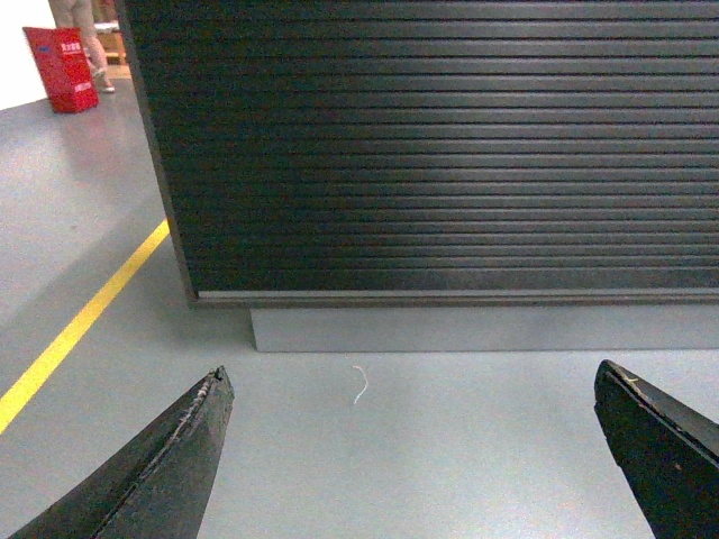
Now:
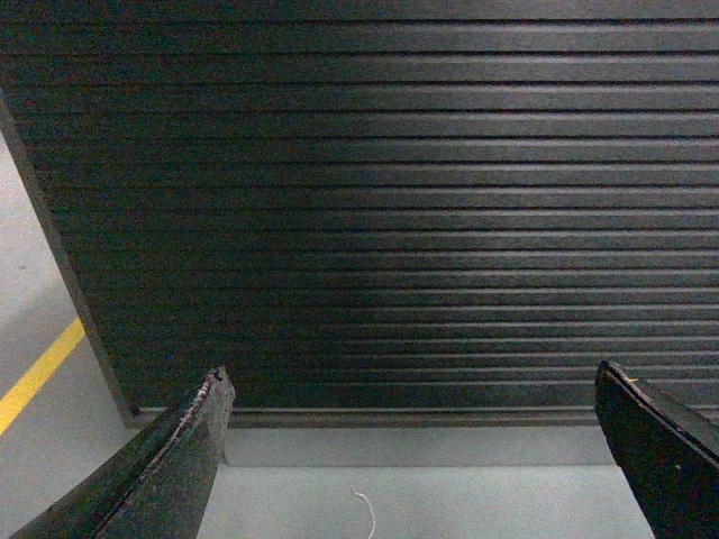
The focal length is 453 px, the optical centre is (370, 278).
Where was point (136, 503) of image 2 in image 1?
on the gripper
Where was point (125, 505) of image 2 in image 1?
on the gripper
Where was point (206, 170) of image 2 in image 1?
[259, 123]
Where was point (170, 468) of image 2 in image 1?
on the gripper
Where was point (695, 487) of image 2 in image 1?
on the gripper
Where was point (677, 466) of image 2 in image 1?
on the gripper
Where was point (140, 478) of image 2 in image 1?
on the gripper
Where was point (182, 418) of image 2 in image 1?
on the gripper
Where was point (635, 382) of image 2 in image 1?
on the gripper
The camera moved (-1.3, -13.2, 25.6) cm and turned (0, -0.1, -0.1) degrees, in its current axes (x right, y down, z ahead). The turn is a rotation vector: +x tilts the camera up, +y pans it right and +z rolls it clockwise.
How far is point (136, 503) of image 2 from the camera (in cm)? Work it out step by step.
Same point in image 1: it moves with the camera, so can't triangulate
Depth ≈ 6.8 cm
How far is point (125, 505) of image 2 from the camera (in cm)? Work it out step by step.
Same point in image 1: it moves with the camera, so can't triangulate
Depth ≈ 6.5 cm
